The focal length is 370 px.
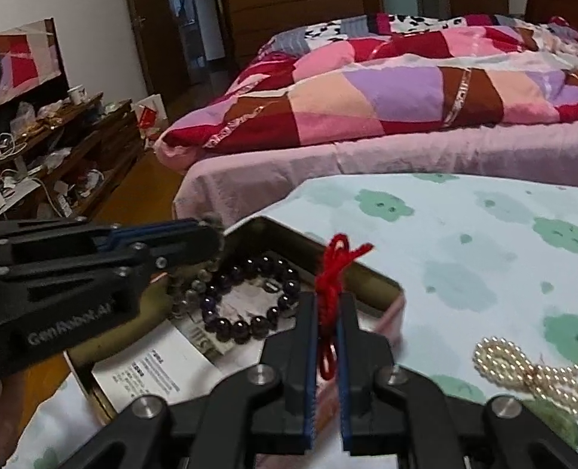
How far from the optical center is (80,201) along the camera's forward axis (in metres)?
1.68

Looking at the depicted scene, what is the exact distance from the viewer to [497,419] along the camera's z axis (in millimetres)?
59

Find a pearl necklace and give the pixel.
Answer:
[534,371]

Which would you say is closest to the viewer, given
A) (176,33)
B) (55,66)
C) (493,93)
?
(493,93)

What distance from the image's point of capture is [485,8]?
2.51 meters

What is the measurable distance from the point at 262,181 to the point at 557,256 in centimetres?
69.8

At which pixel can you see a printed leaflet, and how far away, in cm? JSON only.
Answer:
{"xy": [157, 374], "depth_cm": 24.1}

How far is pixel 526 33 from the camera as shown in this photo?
111.2 centimetres

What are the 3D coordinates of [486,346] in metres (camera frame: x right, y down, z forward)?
(0.135, 0.080, 0.220)

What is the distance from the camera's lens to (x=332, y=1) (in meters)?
2.67

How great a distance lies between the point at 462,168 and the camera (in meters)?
0.81

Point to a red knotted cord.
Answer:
(341,267)

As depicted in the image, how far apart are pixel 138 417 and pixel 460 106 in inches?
37.59

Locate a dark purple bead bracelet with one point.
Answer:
(247,295)

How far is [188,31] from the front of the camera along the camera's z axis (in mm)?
3988

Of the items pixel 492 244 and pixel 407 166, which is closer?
pixel 492 244

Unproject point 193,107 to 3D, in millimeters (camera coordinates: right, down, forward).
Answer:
(-925, -1188, 3250)

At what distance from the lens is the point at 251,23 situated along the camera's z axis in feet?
9.30

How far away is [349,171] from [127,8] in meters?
3.01

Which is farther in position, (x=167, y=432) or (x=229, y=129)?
(x=229, y=129)

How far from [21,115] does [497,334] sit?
1953mm
